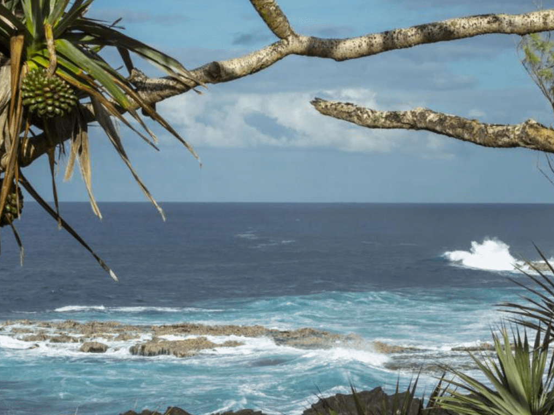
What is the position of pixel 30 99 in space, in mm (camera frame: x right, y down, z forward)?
(-788, -344, 3353)

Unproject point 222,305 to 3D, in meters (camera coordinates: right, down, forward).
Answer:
(-2.61, 4.80, 48.59)

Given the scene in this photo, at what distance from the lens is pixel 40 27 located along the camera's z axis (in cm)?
346

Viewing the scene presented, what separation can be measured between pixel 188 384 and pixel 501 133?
81.8ft

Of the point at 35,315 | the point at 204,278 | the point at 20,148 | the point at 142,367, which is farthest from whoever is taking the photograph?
the point at 204,278

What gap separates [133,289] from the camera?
5675 cm

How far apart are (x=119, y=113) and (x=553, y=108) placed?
1334cm

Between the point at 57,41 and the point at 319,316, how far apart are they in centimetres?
3970

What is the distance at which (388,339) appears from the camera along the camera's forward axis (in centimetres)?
3443

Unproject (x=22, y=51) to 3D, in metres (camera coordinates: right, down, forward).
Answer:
(-0.79, -0.48, 3.26)

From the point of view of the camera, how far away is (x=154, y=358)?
32252mm

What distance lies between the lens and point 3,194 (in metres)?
3.12

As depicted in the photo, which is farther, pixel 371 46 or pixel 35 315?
pixel 35 315

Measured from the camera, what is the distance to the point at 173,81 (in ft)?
12.9

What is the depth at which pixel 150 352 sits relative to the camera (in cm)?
3302

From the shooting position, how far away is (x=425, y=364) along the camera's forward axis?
26.8 m

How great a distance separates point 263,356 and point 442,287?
1029 inches

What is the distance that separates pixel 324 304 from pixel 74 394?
21.3 m

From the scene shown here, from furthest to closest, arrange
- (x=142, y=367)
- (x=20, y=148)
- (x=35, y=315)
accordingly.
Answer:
(x=35, y=315)
(x=142, y=367)
(x=20, y=148)

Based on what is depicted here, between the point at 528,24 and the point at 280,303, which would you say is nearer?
the point at 528,24

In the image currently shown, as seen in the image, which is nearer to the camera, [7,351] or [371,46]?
[371,46]

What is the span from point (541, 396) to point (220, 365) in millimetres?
26000

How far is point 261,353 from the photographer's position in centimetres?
3229
